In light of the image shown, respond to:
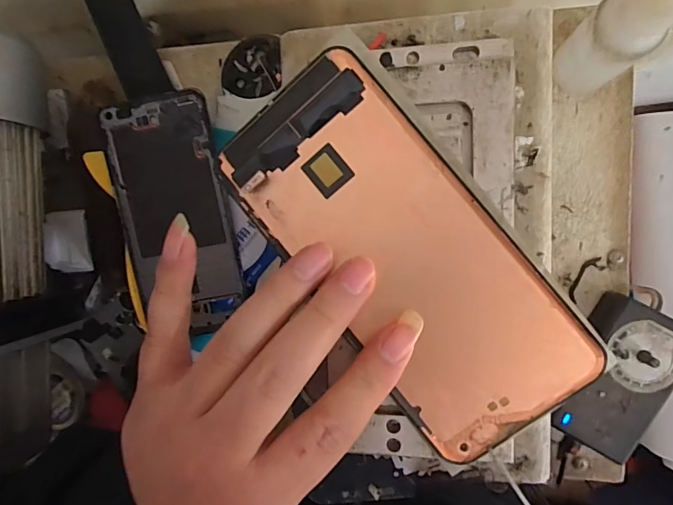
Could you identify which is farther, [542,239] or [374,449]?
[542,239]

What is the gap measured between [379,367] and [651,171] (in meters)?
0.764

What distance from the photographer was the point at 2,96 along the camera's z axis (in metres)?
0.244

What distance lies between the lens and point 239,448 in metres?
0.158

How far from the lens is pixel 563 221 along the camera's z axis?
0.288 meters

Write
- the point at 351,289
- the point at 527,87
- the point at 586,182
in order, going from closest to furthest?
the point at 351,289
the point at 527,87
the point at 586,182

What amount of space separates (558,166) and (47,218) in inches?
14.00

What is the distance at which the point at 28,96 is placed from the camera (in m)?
0.268

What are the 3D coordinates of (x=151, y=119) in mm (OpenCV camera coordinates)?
(-123, -89, 288)

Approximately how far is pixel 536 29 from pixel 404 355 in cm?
16.8

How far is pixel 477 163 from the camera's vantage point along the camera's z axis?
171 mm

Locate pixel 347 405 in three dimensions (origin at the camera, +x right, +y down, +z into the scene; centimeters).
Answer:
(0.4, 5.8, 16.5)

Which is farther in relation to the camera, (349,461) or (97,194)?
(97,194)

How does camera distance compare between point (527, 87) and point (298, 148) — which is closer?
point (298, 148)

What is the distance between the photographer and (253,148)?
0.592ft

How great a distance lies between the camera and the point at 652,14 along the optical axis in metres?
0.195

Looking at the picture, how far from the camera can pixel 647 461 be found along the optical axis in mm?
832

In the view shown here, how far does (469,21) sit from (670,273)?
0.701 meters

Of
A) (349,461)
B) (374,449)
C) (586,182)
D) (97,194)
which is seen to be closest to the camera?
(374,449)

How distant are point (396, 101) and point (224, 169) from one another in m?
0.075

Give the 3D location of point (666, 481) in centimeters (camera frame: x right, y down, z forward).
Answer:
(59.9, 41.7, 81.1)

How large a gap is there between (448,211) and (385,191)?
0.086 ft

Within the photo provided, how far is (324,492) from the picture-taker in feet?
0.803
